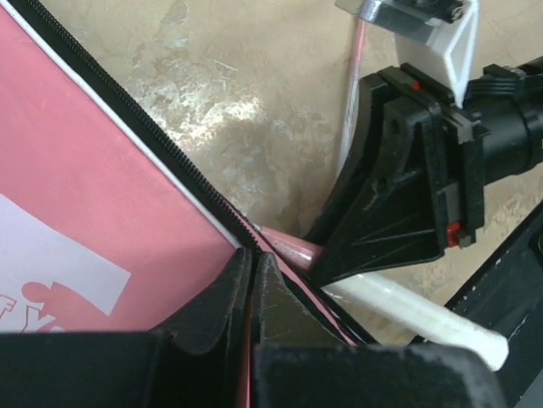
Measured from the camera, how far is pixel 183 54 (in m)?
0.289

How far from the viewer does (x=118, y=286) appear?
15.8 centimetres

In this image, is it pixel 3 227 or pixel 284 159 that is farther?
pixel 284 159

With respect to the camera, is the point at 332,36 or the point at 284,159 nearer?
the point at 284,159

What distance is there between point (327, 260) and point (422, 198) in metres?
0.066

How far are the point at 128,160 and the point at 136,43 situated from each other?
0.529 feet

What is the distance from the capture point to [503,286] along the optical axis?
375 mm

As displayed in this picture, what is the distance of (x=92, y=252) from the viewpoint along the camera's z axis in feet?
0.522

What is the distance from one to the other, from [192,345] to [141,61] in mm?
258

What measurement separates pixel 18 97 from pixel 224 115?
154 mm

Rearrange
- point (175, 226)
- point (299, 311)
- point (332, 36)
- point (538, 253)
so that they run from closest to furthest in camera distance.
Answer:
point (299, 311) → point (175, 226) → point (332, 36) → point (538, 253)

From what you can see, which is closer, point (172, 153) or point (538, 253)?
point (172, 153)

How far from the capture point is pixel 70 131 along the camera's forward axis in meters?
0.158

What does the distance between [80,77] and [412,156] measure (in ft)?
0.506

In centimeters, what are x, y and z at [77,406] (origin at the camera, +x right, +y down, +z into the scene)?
(-1.5, 1.6, 3.0)

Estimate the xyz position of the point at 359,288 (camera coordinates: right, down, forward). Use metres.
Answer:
(0.055, 0.053, 0.247)

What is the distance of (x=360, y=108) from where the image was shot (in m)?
0.221

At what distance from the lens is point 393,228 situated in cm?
22.5

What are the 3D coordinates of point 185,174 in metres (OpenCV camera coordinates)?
(-0.033, -0.011, 0.151)

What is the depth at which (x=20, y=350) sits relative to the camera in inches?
1.31

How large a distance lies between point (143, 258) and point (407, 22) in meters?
0.147

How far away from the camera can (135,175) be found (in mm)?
156

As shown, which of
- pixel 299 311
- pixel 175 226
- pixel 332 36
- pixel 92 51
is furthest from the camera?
pixel 332 36
